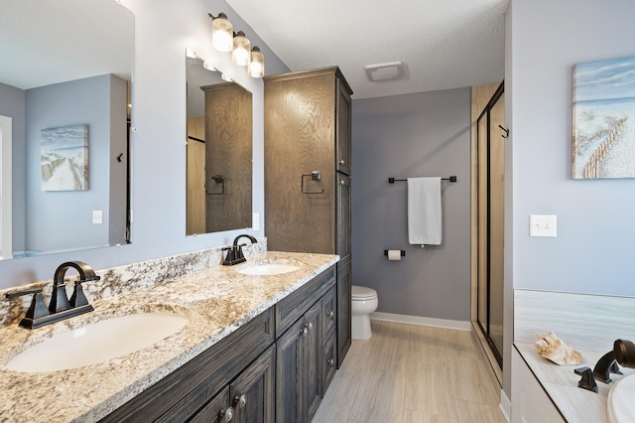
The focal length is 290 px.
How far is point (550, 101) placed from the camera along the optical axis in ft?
5.32

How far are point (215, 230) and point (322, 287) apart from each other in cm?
72

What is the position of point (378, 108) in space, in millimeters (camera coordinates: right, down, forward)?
(681, -1145, 3248)

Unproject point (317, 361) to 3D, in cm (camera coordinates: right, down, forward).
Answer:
(0, 87, 168)

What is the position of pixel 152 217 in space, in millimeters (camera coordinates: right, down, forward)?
(-739, 29, 1303)

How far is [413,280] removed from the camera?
3.12 m

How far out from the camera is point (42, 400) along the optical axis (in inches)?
19.5

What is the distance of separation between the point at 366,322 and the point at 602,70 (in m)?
2.43

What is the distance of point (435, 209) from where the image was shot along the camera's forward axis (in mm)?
2979

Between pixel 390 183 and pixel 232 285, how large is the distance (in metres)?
2.34

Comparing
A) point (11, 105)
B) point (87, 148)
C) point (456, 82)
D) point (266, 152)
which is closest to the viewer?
point (11, 105)

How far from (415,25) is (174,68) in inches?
63.0

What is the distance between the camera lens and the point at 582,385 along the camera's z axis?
3.89 ft

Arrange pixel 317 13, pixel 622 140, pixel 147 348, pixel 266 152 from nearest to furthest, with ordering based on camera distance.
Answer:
pixel 147 348, pixel 622 140, pixel 317 13, pixel 266 152

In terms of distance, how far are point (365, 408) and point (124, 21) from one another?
2.35 meters

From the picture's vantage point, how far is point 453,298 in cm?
301

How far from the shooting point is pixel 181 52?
144cm

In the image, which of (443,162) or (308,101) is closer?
(308,101)

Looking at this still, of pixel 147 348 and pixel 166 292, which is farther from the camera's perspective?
pixel 166 292

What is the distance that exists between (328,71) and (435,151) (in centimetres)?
156

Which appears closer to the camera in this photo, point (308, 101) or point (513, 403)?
point (513, 403)

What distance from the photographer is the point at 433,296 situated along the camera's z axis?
3.06m

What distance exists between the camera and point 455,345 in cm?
266
